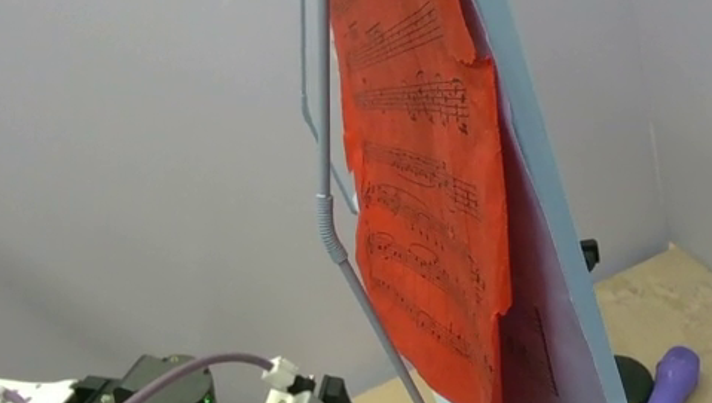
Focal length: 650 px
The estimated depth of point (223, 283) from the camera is 904 millimeters.
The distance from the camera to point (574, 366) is 126 millimeters.
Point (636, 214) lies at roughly 965 millimeters from the camera.
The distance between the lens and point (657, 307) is 865 millimeters.
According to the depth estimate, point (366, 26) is 191 millimeters from the camera.
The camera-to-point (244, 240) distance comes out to 889 millimeters.
